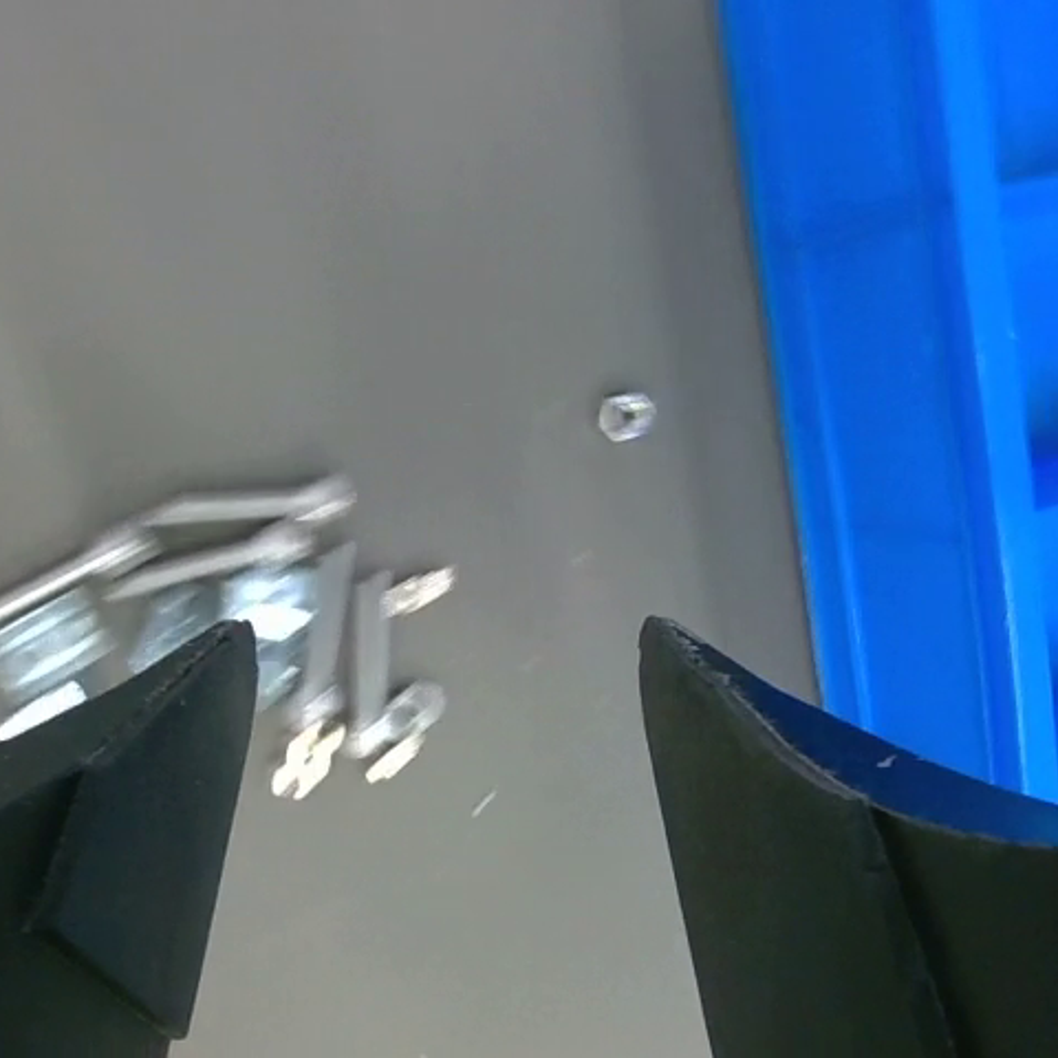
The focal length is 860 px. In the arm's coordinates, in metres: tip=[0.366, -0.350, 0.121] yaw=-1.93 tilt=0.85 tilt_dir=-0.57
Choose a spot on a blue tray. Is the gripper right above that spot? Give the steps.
Blue tray: at (940, 144)
Spot straight below the gripper: (369, 585)
Error right in the picture ≈ 0.110 m
Error up in the picture ≈ 0.098 m
Picture right, in the arm's axes = (cos(yaw), sin(yaw)) = (cos(-1.93), sin(-1.93)) = (-0.352, -0.936)
Picture up, in the arm's axes = (-sin(yaw), cos(yaw)) = (0.936, -0.352)
Move = error right × picture right + error up × picture up = 0.110 × (-0.352, -0.936) + 0.098 × (0.936, -0.352) = (0.053, -0.137) m
Target = tip + move = (0.366, -0.350) + (0.053, -0.137) = (0.419, -0.487) m
Length of the move = √(0.053² + (-0.137)²) = 0.147 m
Lined up (within 0.02 m)? 0.147 ≥ 0.02, so no
